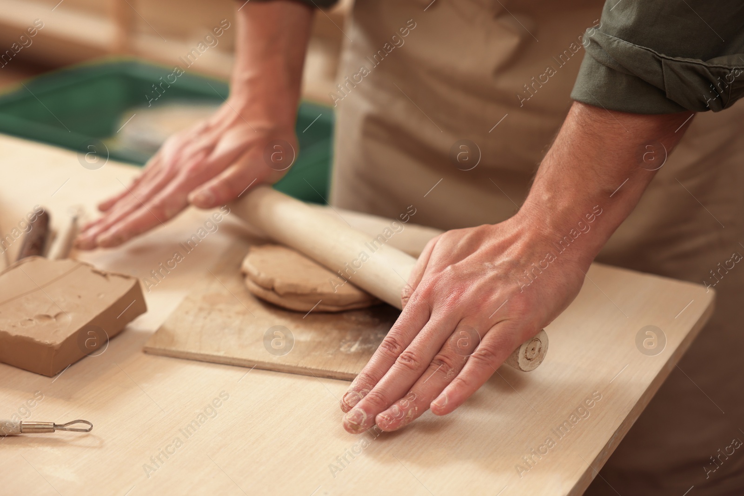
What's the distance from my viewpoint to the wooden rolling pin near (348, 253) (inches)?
36.9 inches
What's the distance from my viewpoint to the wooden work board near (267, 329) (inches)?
35.2 inches
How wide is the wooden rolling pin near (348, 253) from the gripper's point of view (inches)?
1.8 inches
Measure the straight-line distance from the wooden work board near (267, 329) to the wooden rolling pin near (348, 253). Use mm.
111 millimetres
